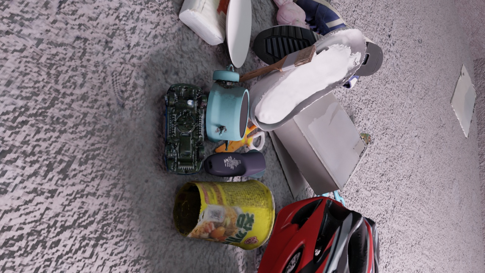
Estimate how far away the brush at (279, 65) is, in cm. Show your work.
Edge pixels: (239, 81), (315, 52)
Real span across the view ≈ 12.7 cm
Apparent span = sqrt((315 - 239)^2 + (81 - 52)^2) = 81 px
Focal length ≈ 350 px
Distance = focal length * real span / apparent span = 350 * 12.7 / 81 = 54.9 cm
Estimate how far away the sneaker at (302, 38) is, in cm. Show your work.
Edge pixels: (253, 41), (382, 60)
Real span across the view ≈ 25.4 cm
Apparent span = sqrt((382 - 253)^2 + (60 - 41)^2) = 130 px
Distance = focal length * real span / apparent span = 350 * 25.4 / 130 = 68.4 cm
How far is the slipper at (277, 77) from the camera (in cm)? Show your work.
Edge pixels: (249, 118), (365, 40)
Real span across the view ≈ 23.1 cm
Apparent span = sqrt((365 - 249)^2 + (118 - 40)^2) = 140 px
Distance = focal length * real span / apparent span = 350 * 23.1 / 140 = 57.8 cm
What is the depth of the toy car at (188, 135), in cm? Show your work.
Edge pixels: (185, 83), (185, 175)
Real span across the view ≈ 12.0 cm
Apparent span = 175 - 83 = 92 px
Distance = focal length * real span / apparent span = 350 * 12.0 / 92 = 45.7 cm
